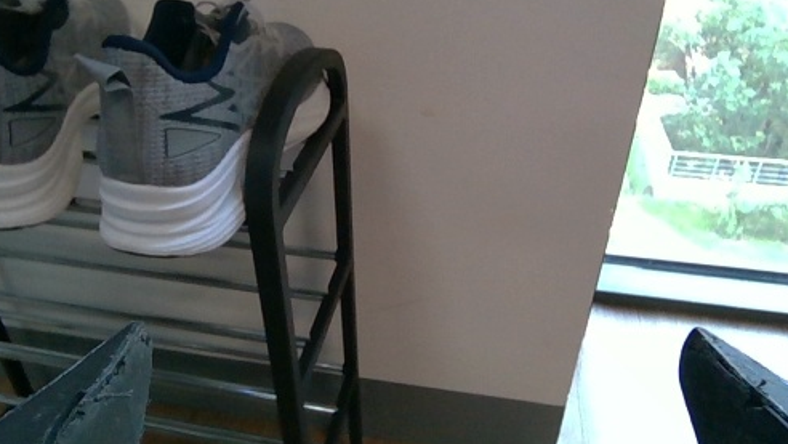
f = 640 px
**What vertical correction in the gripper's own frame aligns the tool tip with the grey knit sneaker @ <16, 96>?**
It's 2.3 in down in the gripper's frame.

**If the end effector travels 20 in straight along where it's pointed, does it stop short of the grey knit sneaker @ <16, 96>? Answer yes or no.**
No

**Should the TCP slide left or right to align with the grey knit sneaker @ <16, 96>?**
The grey knit sneaker @ <16, 96>? left.

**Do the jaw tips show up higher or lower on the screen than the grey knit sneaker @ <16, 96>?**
In the photo, the jaw tips appear lower than the grey knit sneaker @ <16, 96>.

